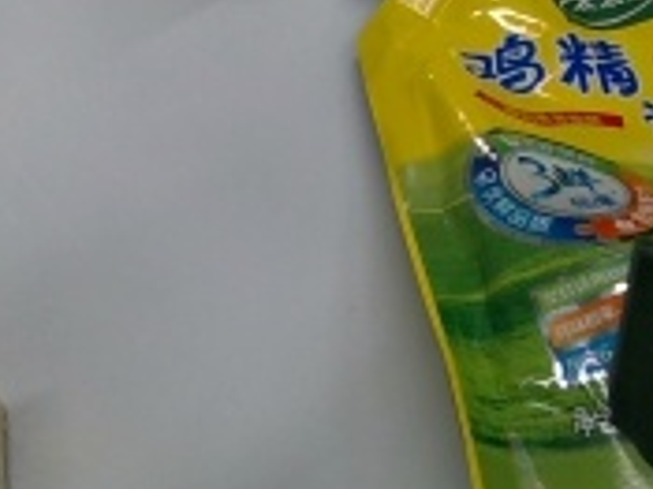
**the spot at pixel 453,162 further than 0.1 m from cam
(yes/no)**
yes

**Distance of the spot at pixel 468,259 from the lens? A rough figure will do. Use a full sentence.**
The camera is separated from the spot at pixel 468,259 by 0.17 m.

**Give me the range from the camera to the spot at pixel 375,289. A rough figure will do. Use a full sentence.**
The camera's distance to the spot at pixel 375,289 comes out to 0.19 m.

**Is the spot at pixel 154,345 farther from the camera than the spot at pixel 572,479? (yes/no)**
yes

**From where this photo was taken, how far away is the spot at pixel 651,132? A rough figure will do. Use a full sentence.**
In camera coordinates, the spot at pixel 651,132 has a depth of 0.21 m.

